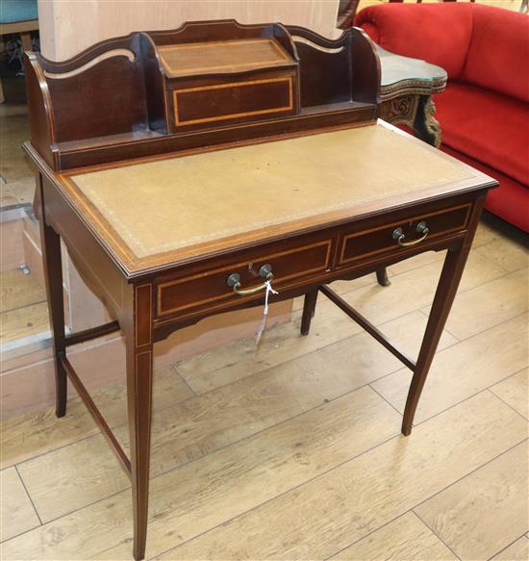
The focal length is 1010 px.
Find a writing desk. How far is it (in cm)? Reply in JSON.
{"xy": [233, 202], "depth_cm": 191.0}
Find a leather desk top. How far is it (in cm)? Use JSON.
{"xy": [256, 191], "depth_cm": 195.2}
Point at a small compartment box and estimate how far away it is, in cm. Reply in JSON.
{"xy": [228, 82], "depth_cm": 206.8}
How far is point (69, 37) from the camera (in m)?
2.043
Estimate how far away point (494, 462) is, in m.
2.494
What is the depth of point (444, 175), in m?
2.114
